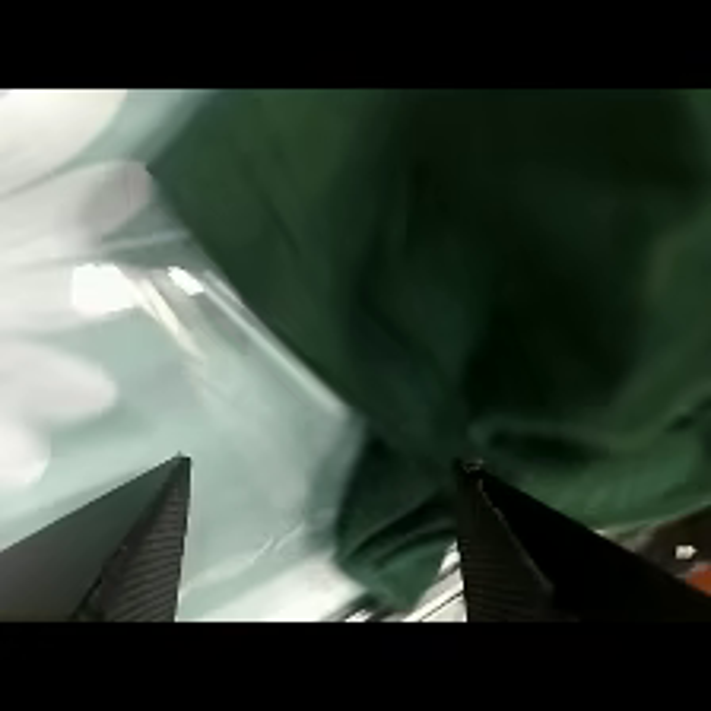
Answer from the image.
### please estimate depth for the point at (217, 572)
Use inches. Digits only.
9.0

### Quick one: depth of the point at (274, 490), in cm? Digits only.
22.3

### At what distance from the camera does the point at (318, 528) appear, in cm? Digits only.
25.5

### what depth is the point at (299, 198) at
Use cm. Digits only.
16.3

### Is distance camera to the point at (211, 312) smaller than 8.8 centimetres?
No

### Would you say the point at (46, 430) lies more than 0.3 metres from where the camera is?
No

